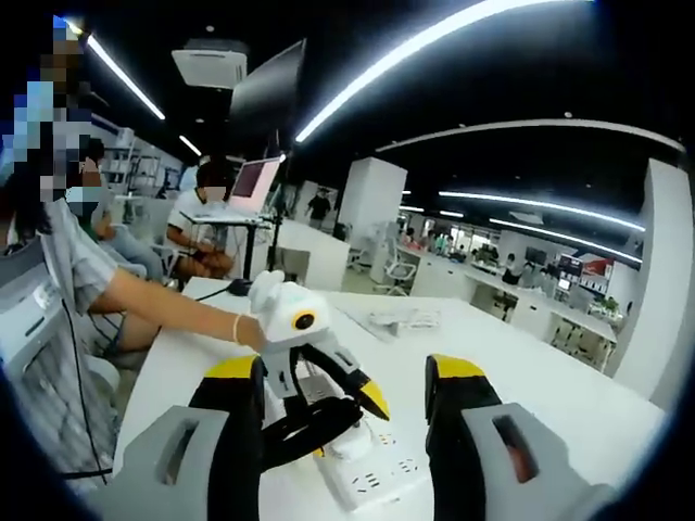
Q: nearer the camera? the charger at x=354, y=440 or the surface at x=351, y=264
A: The charger at x=354, y=440
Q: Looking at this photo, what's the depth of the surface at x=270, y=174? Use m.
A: ~0.793 m
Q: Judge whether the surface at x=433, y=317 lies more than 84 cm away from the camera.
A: No
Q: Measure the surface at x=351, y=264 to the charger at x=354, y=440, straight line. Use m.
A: ~4.531 m
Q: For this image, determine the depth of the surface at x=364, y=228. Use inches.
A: ~199.9 in
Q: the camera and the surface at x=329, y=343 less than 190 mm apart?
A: No
